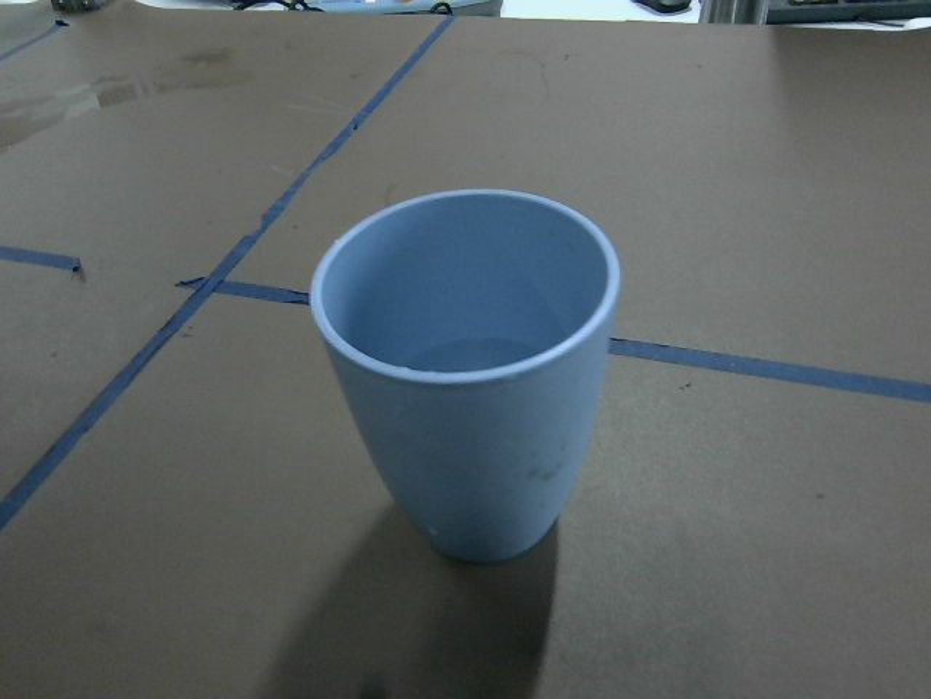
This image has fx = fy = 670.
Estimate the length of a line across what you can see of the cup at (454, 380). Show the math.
Actual size ≈ 7.2 cm
Opposite edges: (355, 420), (611, 318)
Apparent size = √((611 - 355)² + (420 - 318)²) = 276 px
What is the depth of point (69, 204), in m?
0.425
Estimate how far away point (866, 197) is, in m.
0.366
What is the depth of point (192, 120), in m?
0.500
